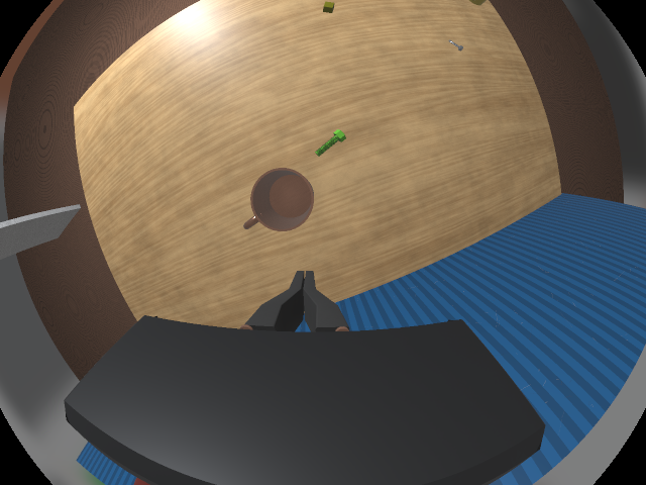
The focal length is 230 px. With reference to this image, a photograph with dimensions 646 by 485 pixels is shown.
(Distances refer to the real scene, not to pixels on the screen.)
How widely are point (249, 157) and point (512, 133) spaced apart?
1.924 ft

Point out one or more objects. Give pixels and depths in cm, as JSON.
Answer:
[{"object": "bolt", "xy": [331, 141], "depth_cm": 34.8}, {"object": "block", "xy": [328, 7], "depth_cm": 27.1}, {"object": "mug", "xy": [281, 200], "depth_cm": 37.9}]

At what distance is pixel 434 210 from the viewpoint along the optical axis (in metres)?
0.397

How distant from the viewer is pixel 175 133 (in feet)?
1.116

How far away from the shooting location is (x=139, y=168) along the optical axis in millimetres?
350

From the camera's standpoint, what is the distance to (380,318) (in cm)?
33.3

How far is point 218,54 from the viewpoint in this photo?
0.303 metres

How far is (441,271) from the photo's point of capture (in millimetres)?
382

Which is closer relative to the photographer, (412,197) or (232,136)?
(232,136)

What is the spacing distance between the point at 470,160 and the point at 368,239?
0.907 ft

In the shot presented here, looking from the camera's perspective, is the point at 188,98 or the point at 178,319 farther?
the point at 178,319

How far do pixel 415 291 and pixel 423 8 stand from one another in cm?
63.2

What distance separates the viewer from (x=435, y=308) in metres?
0.297

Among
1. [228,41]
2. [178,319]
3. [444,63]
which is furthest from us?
[178,319]

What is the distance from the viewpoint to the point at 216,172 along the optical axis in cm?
36.5

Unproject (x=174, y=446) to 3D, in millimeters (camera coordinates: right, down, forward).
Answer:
(-30, 41, 25)

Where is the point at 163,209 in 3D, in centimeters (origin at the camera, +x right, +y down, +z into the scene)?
(-32.4, -6.6, 37.5)

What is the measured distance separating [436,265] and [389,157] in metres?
0.228
